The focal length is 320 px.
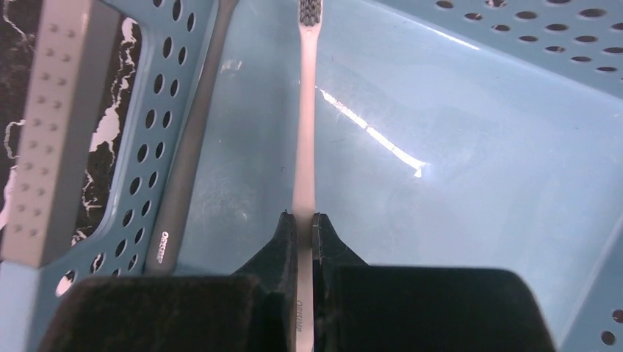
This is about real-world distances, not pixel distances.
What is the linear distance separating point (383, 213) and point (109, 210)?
13.5cm

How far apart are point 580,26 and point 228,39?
156mm

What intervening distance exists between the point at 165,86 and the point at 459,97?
0.148 metres

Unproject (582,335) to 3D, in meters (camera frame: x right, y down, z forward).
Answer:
(0.169, 0.098, 0.197)

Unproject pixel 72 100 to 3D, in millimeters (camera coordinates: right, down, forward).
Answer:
(-66, -22, 86)

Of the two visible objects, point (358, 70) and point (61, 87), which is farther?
point (358, 70)

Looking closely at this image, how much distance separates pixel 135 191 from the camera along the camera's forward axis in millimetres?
138

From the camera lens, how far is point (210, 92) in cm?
16.3

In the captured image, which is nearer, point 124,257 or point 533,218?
point 124,257

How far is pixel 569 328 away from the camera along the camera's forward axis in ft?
0.673

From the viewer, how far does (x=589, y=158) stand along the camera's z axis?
186mm

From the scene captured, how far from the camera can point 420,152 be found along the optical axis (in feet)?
0.584

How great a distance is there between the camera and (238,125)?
0.169 meters

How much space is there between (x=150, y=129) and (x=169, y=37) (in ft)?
0.125

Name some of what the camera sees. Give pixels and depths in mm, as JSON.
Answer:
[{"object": "white brush", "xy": [305, 125], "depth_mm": 130}, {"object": "grey brush", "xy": [192, 139], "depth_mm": 165}, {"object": "basket", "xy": [514, 44], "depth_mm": 158}]

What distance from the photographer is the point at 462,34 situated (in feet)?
0.542

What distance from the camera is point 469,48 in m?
0.169

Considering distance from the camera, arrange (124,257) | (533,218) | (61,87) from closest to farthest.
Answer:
(61,87)
(124,257)
(533,218)
